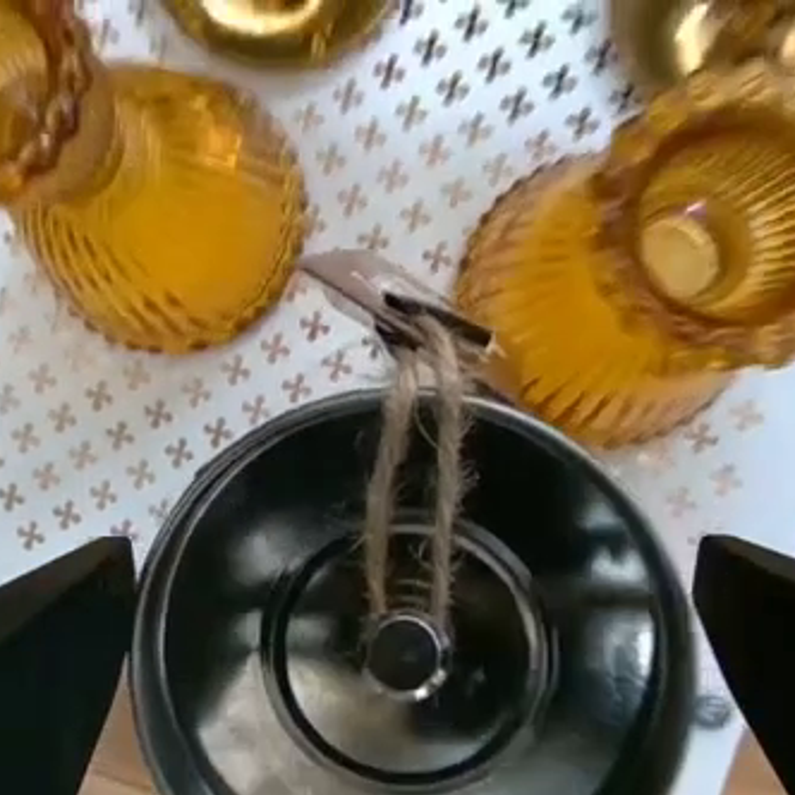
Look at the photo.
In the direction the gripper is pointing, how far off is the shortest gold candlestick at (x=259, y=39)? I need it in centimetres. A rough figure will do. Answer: Estimated 11 cm.
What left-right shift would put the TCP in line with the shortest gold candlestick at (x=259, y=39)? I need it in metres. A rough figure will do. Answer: I'd say 0.03 m to the left.
